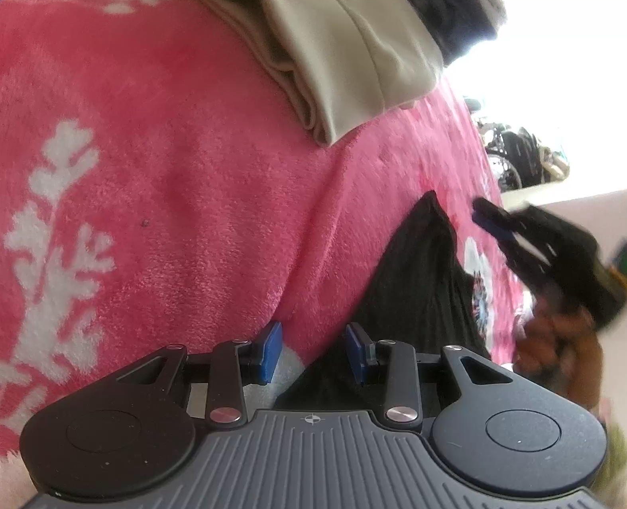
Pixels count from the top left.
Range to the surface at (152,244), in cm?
10.9 cm
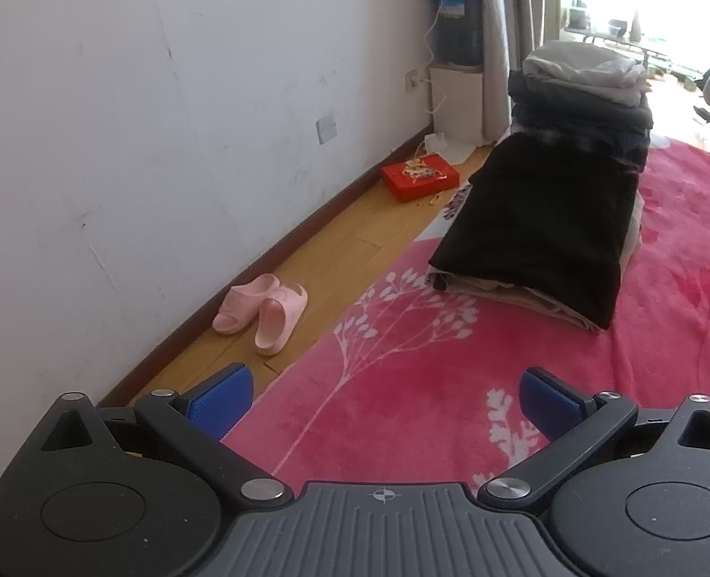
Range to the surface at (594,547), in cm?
4.2 cm
